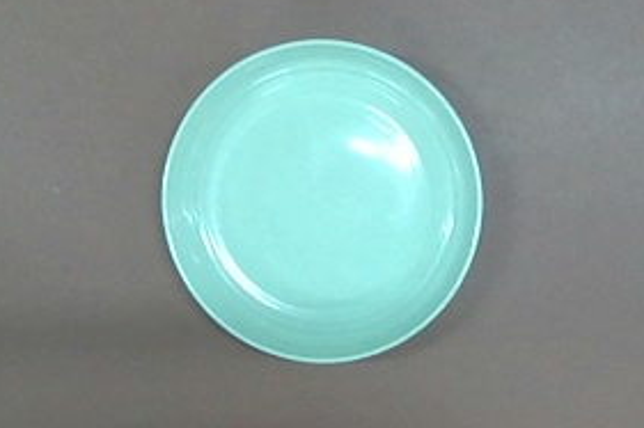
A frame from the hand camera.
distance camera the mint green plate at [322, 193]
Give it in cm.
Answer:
about 56.6 centimeters
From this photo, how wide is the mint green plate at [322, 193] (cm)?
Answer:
about 20.1 centimeters
